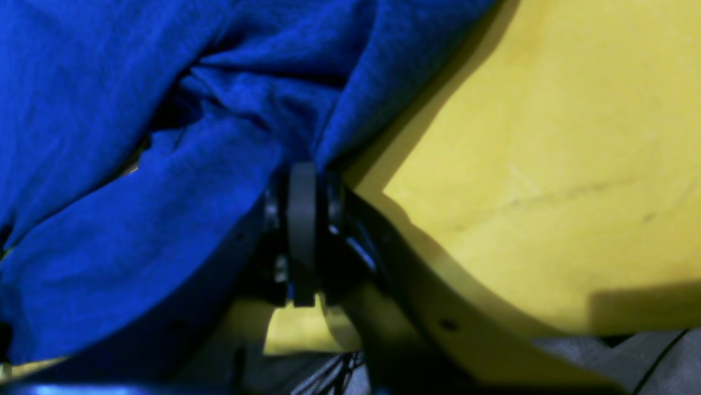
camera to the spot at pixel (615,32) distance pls 3.4 inches
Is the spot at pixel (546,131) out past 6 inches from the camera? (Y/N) N
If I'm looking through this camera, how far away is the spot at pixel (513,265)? 3.9 inches
